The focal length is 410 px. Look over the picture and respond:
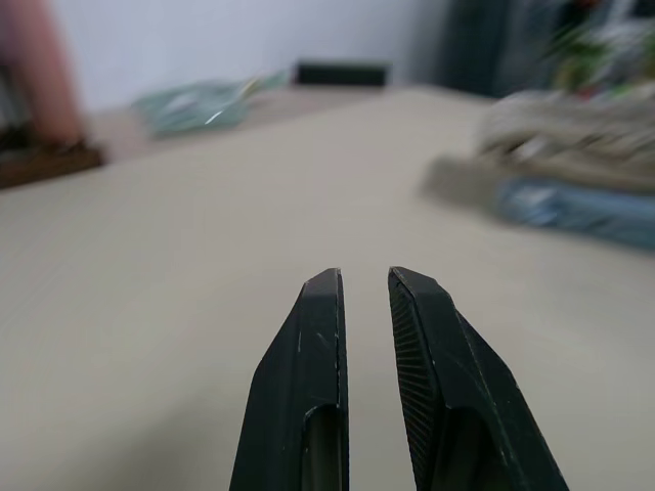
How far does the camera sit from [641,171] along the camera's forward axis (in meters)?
0.29

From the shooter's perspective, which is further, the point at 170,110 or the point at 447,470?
the point at 170,110

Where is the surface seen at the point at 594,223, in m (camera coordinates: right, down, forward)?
(0.209, -0.018, 0.315)

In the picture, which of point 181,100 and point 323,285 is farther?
point 181,100

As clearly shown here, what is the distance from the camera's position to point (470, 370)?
63 millimetres

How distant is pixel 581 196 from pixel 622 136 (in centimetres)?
4.9

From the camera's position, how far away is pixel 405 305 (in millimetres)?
78

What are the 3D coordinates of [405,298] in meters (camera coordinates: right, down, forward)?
(0.015, 0.010, 0.078)

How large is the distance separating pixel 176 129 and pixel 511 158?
1.202 feet

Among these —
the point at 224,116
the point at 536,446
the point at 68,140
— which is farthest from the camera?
the point at 224,116

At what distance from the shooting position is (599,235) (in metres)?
0.31

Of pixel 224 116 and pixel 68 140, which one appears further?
pixel 224 116

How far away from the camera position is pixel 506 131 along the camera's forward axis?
0.32 meters

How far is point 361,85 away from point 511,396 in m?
0.77

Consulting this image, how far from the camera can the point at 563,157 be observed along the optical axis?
0.31 meters

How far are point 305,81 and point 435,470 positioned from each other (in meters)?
0.77

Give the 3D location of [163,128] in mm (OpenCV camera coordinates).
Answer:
(-196, -141, 478)

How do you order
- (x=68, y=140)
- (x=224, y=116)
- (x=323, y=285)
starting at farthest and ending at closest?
(x=224, y=116) → (x=68, y=140) → (x=323, y=285)

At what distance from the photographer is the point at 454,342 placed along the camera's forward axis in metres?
0.07

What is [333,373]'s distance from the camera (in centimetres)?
6.1

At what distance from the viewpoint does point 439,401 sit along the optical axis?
0.06m

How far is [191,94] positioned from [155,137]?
4.27 inches

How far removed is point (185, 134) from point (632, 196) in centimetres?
44.5
